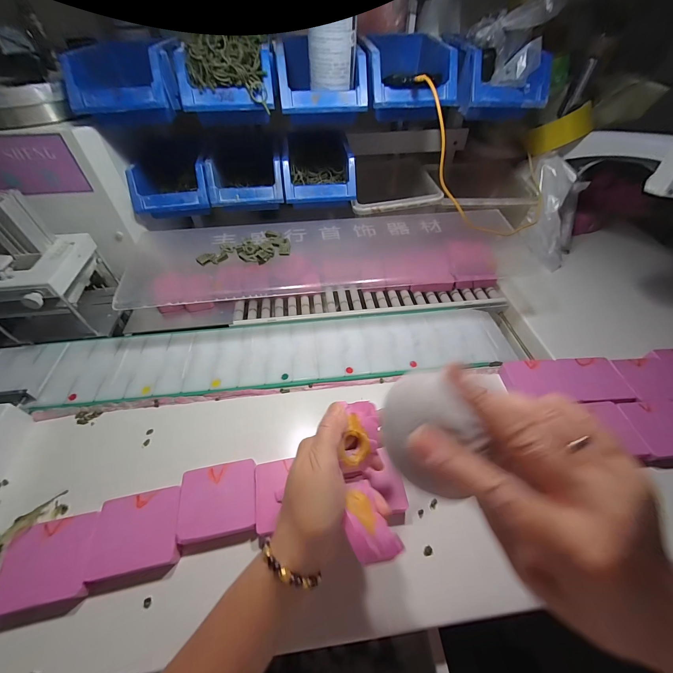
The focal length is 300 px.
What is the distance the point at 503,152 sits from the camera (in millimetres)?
615

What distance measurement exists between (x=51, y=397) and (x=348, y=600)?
449mm

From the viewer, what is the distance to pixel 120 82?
0.466 meters

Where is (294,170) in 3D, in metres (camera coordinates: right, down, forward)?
(-0.075, -0.295, 0.533)

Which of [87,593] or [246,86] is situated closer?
[87,593]

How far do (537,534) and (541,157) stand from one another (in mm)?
668

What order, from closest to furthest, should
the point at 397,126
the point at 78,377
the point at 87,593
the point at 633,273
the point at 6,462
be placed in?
1. the point at 87,593
2. the point at 6,462
3. the point at 78,377
4. the point at 397,126
5. the point at 633,273

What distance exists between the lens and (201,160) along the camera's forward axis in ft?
1.637

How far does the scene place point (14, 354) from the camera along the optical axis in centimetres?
45.1

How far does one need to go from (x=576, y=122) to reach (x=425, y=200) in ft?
0.975

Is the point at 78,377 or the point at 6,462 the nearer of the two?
the point at 6,462

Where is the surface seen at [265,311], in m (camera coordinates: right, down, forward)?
(-0.126, -0.045, 0.533)

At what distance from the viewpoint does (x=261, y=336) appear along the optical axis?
0.478 m

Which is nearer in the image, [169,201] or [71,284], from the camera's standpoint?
[71,284]

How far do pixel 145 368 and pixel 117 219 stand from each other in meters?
0.261

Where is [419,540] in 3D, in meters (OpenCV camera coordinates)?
(0.085, 0.210, 0.308)

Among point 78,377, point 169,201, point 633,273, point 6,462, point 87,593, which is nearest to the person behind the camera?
point 87,593

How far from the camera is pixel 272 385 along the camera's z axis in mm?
423

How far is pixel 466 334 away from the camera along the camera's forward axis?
0.482m

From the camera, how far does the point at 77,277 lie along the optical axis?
0.458 meters

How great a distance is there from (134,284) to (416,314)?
450mm

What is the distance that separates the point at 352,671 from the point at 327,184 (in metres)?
0.657

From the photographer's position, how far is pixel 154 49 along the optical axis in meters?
0.392
